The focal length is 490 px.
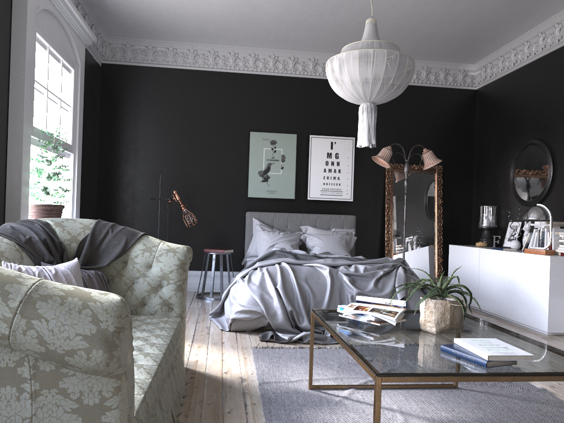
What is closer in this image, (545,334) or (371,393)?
(371,393)

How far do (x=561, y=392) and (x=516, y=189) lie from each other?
13.7 feet

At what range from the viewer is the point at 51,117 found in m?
5.24

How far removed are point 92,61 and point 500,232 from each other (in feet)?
21.6

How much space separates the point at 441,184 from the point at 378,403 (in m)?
6.77

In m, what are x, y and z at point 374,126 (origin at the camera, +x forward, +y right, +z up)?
(4.30, 0.82, 0.84)

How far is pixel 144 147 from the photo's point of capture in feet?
25.2

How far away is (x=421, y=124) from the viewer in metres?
8.23

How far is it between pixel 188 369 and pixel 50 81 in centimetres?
345

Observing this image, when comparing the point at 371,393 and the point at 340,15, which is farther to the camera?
the point at 340,15

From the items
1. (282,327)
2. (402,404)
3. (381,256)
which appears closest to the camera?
(402,404)

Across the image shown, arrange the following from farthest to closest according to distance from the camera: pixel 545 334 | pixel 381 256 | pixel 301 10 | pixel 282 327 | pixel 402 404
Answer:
1. pixel 381 256
2. pixel 301 10
3. pixel 545 334
4. pixel 282 327
5. pixel 402 404

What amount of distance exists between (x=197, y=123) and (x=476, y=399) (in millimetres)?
5879

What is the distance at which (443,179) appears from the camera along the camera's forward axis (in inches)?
326

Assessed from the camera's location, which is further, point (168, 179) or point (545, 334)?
point (168, 179)

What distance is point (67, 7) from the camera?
527 centimetres

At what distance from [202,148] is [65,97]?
8.11ft

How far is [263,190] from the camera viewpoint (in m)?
7.86

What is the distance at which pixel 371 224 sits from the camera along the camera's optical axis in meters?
8.13

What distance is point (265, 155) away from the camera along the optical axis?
25.8 feet

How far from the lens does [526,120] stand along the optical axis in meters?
6.93

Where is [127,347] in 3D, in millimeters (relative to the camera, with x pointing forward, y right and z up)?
(1476, -467, -381)

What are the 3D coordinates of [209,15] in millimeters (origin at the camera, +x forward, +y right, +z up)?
(6581, -984, 2778)
